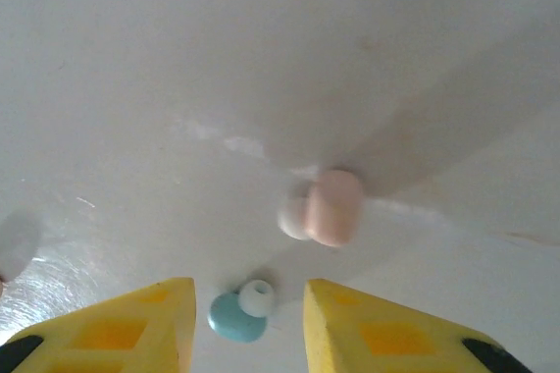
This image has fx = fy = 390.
If the light blue earbud located at (235, 316) were picked up and set down at the pink earbud located at (324, 207), it would have traveled across the image to the right.
The light blue earbud located at (235, 316) is the target; the vertical direction the pink earbud located at (324, 207) needs to travel in the image is down.
